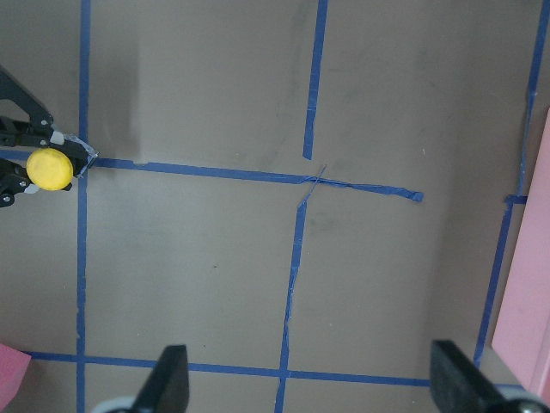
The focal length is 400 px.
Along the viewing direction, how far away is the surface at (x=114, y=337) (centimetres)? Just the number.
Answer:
47.2
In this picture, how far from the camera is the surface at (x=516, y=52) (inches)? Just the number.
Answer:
16.6
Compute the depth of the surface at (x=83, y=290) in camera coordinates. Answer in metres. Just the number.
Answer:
0.461
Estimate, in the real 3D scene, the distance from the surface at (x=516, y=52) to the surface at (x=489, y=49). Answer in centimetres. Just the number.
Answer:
3.0
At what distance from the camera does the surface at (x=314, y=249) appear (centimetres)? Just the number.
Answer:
45.8
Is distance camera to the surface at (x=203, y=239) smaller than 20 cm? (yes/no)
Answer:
no
